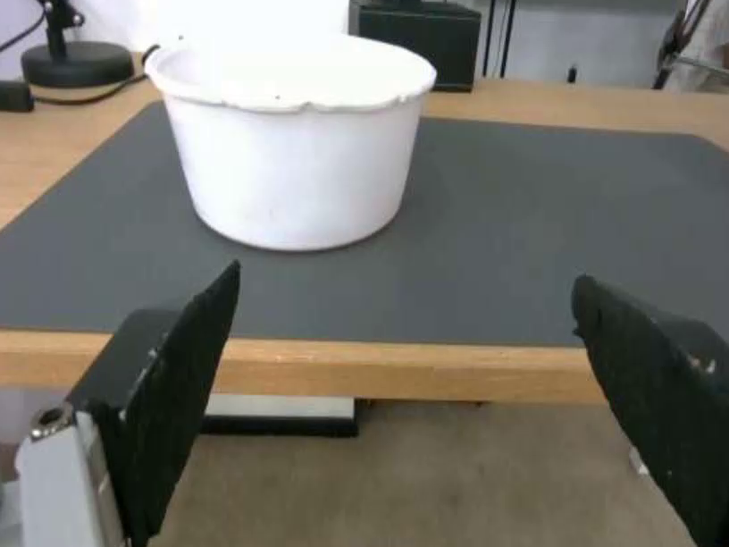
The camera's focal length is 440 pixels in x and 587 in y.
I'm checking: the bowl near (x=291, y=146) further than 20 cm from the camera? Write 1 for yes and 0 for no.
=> 1
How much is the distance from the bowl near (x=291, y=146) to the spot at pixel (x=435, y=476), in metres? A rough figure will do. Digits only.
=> 0.99
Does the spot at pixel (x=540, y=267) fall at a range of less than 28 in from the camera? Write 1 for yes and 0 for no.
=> 1
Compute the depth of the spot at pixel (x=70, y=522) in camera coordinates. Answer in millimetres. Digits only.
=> 61
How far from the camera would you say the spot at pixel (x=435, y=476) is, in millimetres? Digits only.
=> 1126
